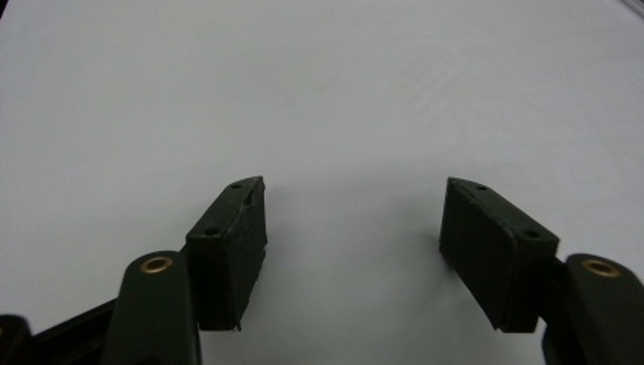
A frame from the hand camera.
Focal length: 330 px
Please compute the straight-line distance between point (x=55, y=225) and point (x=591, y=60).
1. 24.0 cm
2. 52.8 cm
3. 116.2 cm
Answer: 1.
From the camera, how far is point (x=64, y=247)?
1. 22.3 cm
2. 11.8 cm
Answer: 2.
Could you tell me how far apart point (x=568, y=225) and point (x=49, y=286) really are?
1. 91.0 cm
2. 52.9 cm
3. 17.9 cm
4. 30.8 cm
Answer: 3.
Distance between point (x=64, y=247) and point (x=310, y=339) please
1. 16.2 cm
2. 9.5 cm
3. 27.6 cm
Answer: 2.
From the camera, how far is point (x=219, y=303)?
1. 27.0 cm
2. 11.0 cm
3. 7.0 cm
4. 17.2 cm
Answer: 3.
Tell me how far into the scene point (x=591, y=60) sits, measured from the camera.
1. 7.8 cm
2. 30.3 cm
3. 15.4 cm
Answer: 3.
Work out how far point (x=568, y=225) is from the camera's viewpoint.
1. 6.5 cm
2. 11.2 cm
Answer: 2.
